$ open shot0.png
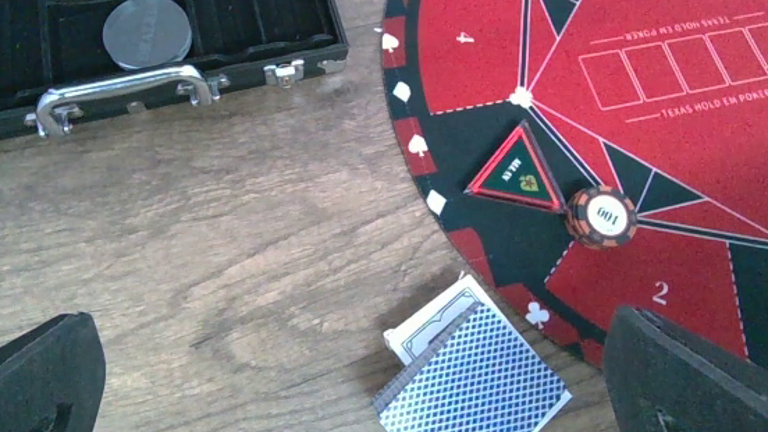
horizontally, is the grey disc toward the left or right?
left
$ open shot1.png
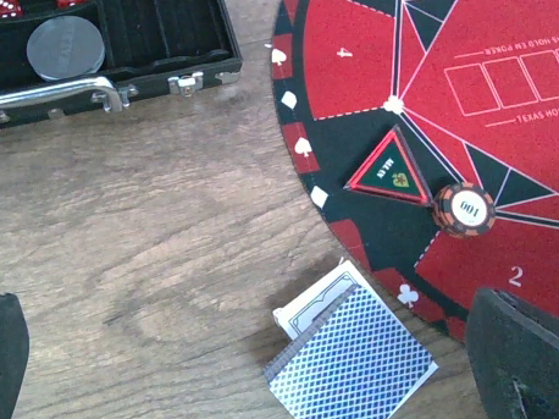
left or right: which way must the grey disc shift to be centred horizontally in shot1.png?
right
